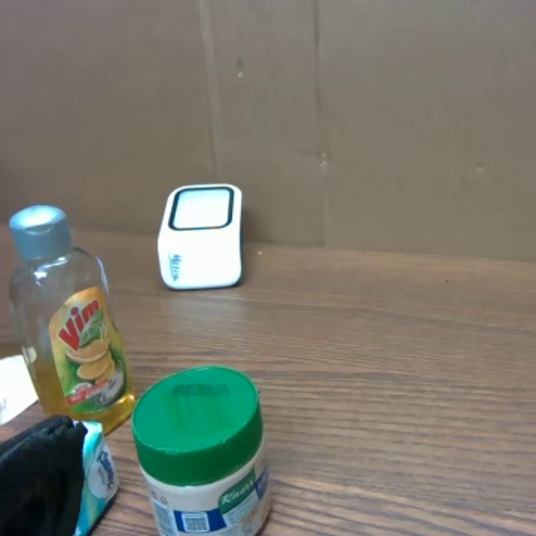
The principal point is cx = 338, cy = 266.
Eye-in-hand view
**Question:** where's the jar relative to the fingertips? xyz in centimetres, axes x right, y down, z forward
**Answer:** -7.1, 4.3, 15.1

**Question:** Please provide the x, y, z coordinates, in centimetres, of the green wipes packet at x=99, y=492 in a frame centered at the closed fingertips of the gripper and aligned with the camera (x right, y down, z forward).
**Answer:** -14.0, 9.8, 18.6

**Question:** If the gripper had to move its fingertip point to the bottle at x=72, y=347, what x, y, z displacement in centimetres along the camera axes (x right, y down, z forward) would that be?
**Answer:** -17.2, 1.8, 21.6

